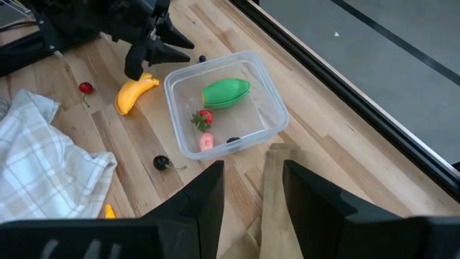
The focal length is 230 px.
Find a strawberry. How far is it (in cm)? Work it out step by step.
Pixel: (202, 119)
Edge pixels: (195, 125), (211, 112)
Size in the image = sqrt((211 - 195)**2 + (125 - 112)**2) = 21 px
Actual size ~ 3.5 cm
Distance from the camera = focal length * actual size / size in the image = 230 * 3.5 / 21 = 38.3 cm
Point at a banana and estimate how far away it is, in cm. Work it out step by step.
Pixel: (133, 89)
Edge pixels: (116, 107), (152, 74)
Size in the image = sqrt((152 - 116)**2 + (107 - 74)**2) = 49 px
Actual size ~ 9.3 cm
Distance from the camera = focal length * actual size / size in the image = 230 * 9.3 / 49 = 43.7 cm
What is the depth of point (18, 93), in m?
0.405
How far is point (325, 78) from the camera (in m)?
0.446
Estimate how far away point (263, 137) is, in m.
0.369
